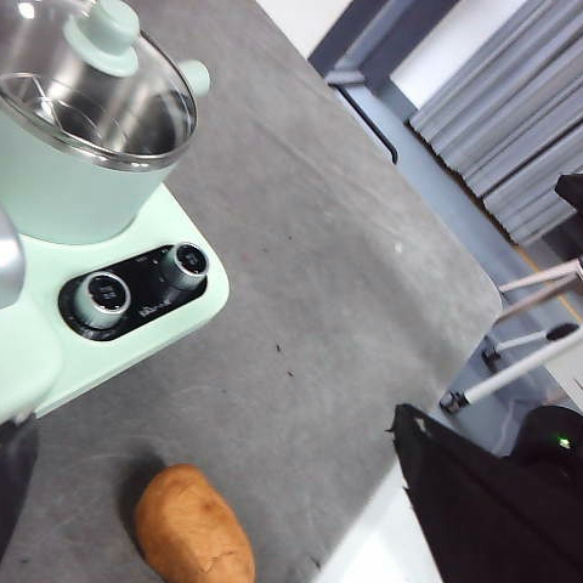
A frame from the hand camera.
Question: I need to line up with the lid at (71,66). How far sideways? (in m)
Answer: left 0.091

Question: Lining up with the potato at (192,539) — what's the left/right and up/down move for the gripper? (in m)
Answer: left 0.016 / down 0.185

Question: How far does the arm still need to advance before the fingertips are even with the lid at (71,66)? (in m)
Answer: 0.262

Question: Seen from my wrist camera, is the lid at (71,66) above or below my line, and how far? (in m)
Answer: up 0.082

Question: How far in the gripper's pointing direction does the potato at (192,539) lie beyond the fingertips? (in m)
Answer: 0.155

